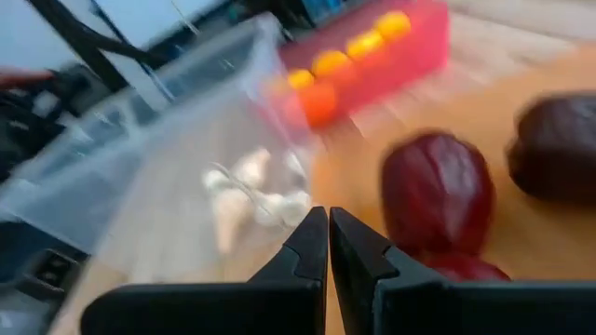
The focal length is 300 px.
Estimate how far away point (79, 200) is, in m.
0.220
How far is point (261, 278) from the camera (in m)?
0.059
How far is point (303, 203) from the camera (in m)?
0.267
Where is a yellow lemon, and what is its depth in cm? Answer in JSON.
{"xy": [394, 24], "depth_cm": 43.0}
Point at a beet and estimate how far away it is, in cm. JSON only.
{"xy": [438, 187], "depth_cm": 17.1}
